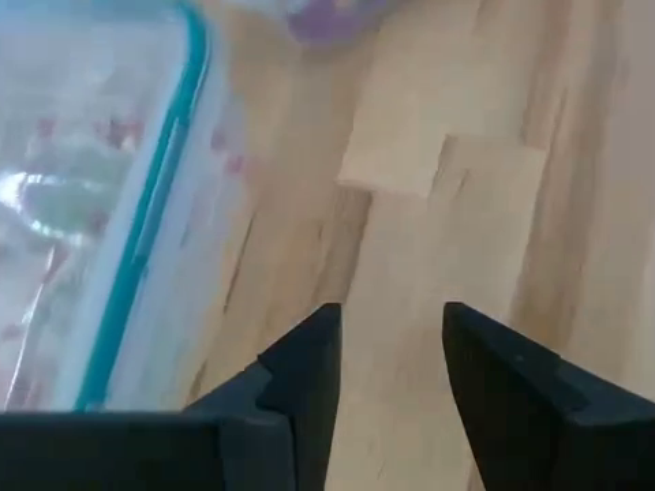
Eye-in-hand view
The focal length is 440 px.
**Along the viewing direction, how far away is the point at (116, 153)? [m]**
0.251 meters

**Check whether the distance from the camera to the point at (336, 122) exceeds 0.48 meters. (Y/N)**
N

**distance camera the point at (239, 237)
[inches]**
8.5 inches

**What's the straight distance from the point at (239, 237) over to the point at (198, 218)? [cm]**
2.6 centimeters

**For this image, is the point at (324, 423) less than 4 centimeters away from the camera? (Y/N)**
N

